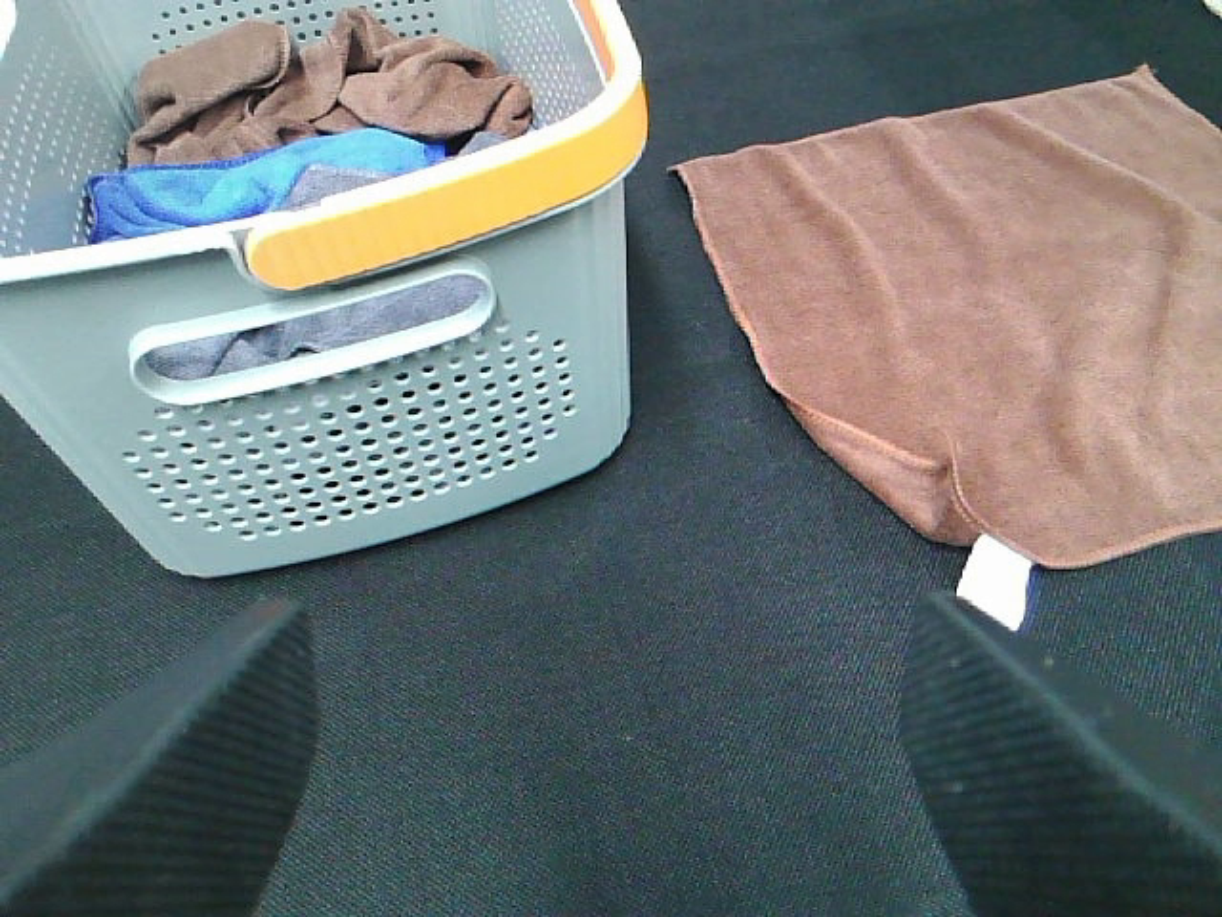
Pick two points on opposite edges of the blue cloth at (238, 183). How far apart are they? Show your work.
Physical span ≈ 18.6 cm
Edges: (94, 209), (444, 147)
Apparent span = sqrt((444 - 94)^2 + (209 - 147)^2) = 355 px
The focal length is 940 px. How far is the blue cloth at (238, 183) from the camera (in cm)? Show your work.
Distance = focal length * physical span / apparent span = 940 * 18.6 / 355 = 49.3 cm
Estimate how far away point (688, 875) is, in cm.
33.4
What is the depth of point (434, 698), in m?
0.384
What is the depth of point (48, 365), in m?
0.309
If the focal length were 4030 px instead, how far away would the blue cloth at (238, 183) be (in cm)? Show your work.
Distance = focal length * physical span / apparent span = 4030 * 18.6 / 355 = 211.1 cm
